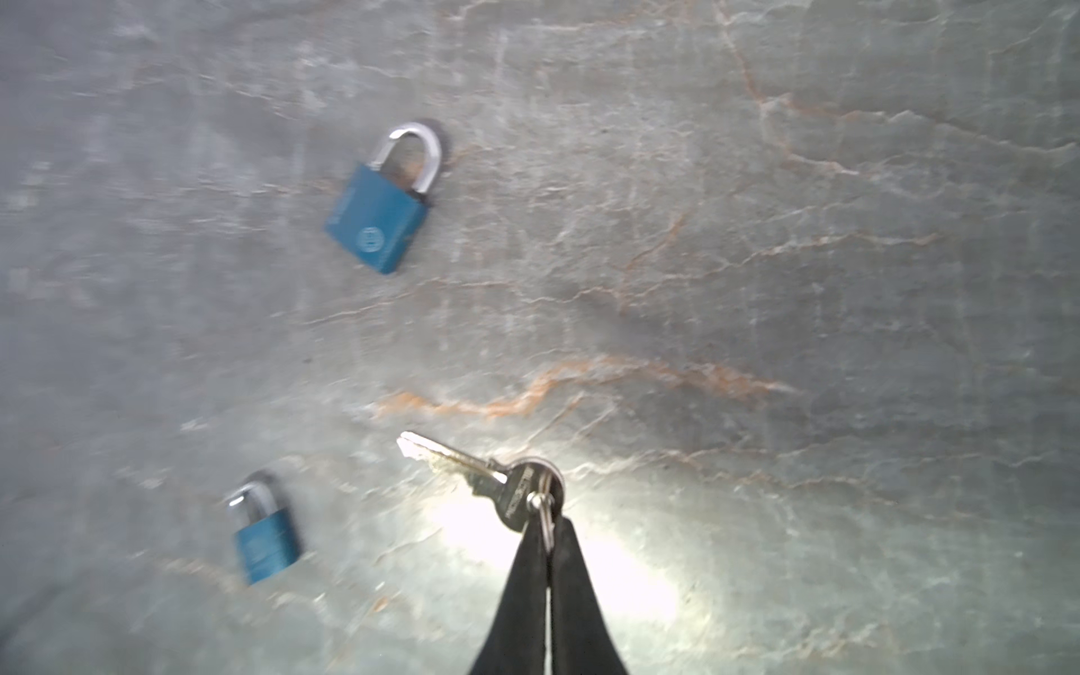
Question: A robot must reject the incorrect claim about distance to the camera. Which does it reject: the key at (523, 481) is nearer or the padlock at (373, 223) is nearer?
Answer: the padlock is nearer

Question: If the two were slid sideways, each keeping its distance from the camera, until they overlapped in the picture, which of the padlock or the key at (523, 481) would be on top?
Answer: the key

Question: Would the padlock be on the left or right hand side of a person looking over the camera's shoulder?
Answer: left

